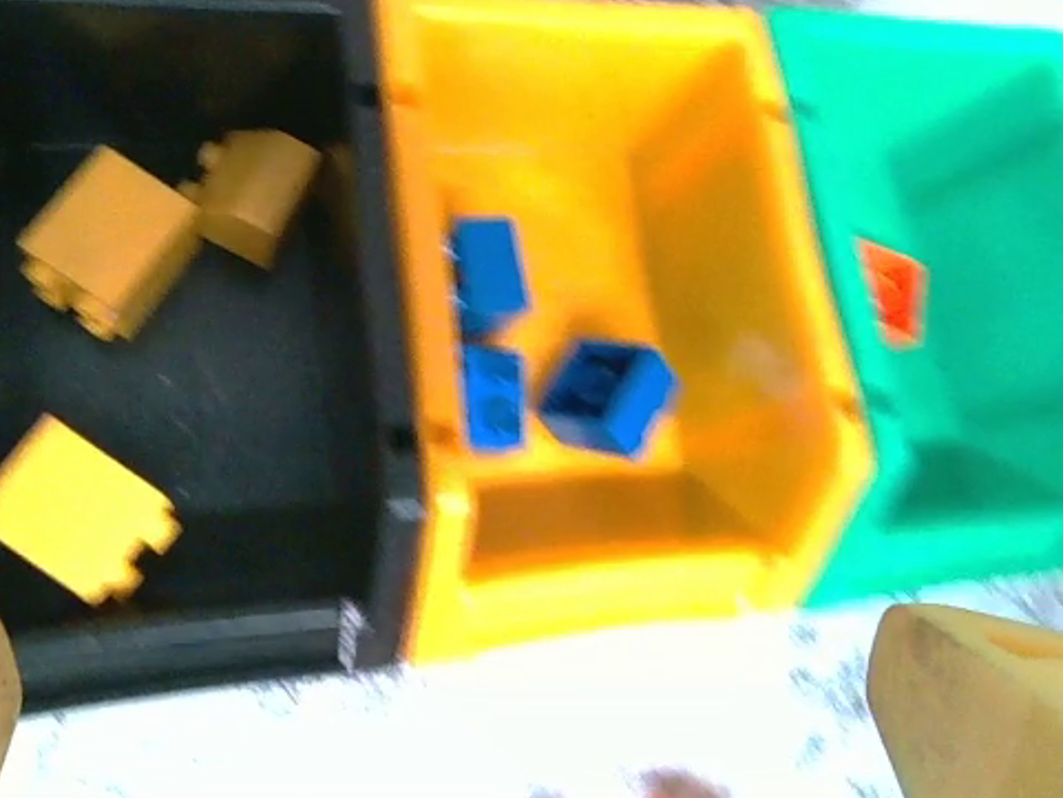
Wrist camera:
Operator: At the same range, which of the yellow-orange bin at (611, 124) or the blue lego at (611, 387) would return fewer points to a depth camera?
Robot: the blue lego
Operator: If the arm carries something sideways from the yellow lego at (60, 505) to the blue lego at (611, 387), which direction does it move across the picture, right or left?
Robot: right
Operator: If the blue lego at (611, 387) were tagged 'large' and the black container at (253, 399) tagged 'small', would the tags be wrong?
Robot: yes
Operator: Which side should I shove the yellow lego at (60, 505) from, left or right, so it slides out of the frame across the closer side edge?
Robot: right
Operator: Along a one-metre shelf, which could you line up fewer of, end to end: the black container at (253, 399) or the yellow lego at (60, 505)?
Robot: the black container
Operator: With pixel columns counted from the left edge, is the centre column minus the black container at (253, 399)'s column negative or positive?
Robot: positive
